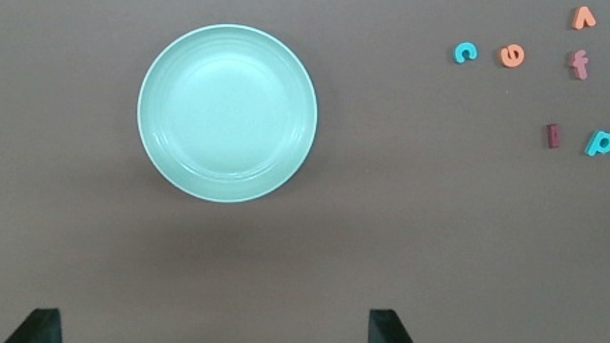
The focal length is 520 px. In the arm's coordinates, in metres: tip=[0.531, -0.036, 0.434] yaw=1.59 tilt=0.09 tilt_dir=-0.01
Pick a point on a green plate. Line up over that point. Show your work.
Green plate: at (227, 112)
Going straight down, the gripper lands at: (240, 109)
Gap right in the image ≈ -0.014 m
Gap up in the image ≈ -0.003 m
Image right, in the arm's axes = (cos(yaw), sin(yaw)) = (cos(1.59), sin(1.59)) = (-0.019, 1.000)
Image up, in the arm's axes = (-sin(yaw), cos(yaw)) = (-1.000, -0.019)
Move = gap right × image right + gap up × image up = -0.014 × (-0.019, 1.000) + (-0.003) × (-1.000, -0.019) = (0.003, -0.014) m
Target = tip + move = (0.531, -0.036) + (0.003, -0.014) = (0.534, -0.050) m
Length of the move = √(0.003² + (-0.014)²) = 0.014 m
Lined up before the move (within 0.02 m)? 0.014 < 0.02, so yes
